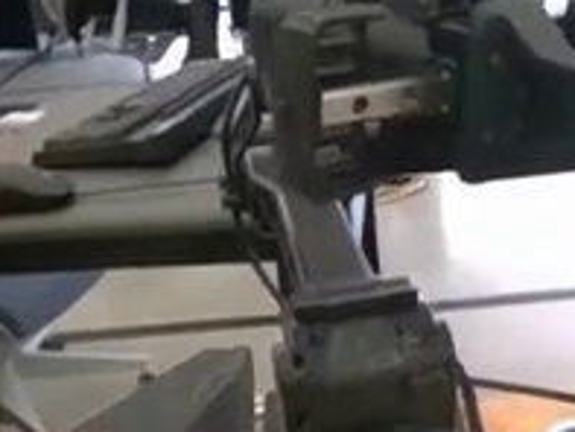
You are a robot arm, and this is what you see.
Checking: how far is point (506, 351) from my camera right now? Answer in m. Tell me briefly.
2.41 m.
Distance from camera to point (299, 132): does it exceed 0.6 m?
no
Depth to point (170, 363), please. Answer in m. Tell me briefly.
Roughly 2.41 m from the viewpoint.
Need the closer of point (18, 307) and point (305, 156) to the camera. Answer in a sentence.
Point (305, 156) is closer to the camera.
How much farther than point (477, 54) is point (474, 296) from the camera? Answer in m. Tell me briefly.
by 2.44 m
